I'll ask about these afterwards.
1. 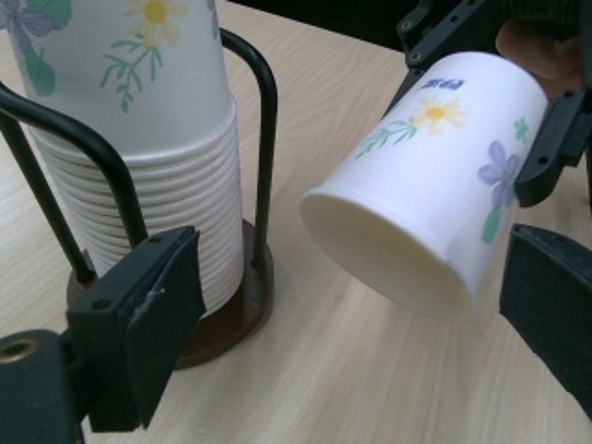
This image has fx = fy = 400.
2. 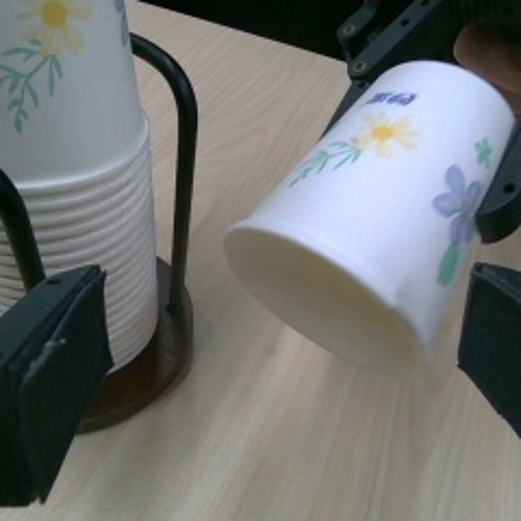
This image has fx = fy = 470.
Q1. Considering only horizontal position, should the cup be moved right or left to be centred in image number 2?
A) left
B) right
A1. A)

